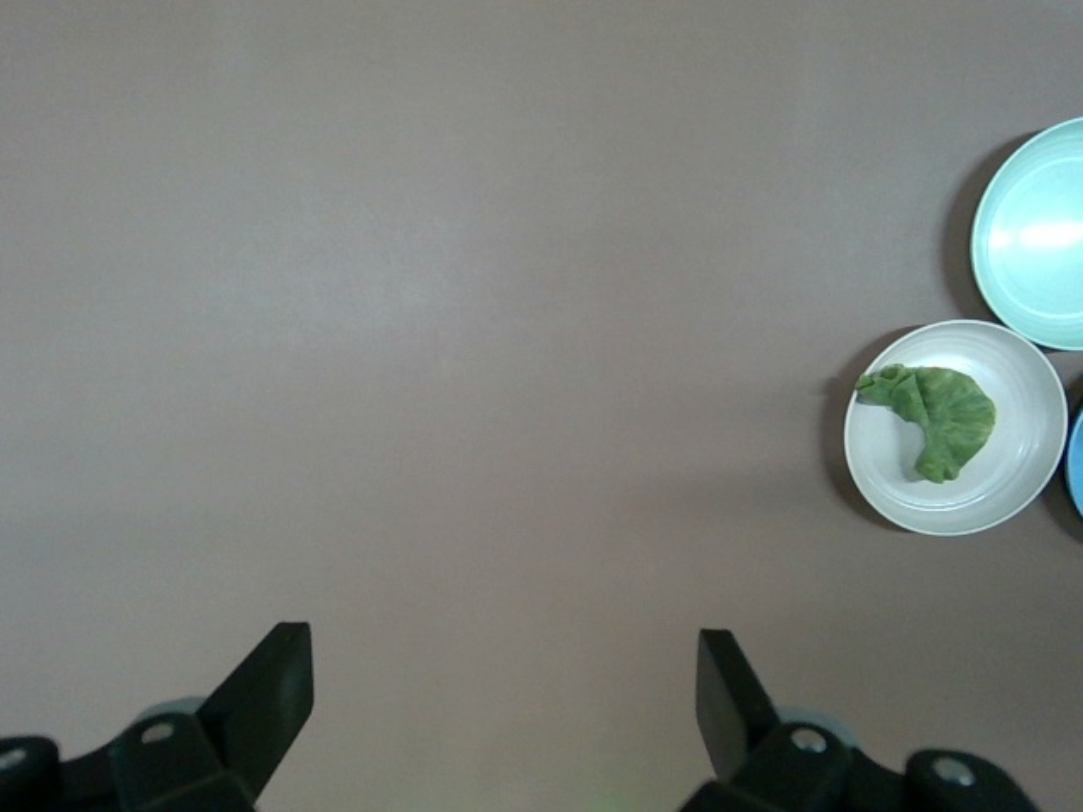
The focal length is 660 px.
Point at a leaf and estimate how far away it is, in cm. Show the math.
Pixel: (938, 398)
Edges: (900, 364), (970, 457)
Apparent span = sqrt((970 - 900)^2 + (457 - 364)^2) = 116 px
Real span: about 11.1 cm
Depth = focal length * real span / apparent span = 660 * 11.1 / 116 = 63.2 cm
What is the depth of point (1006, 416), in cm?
60.2
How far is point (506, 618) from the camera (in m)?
0.66
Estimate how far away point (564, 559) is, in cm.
64.9
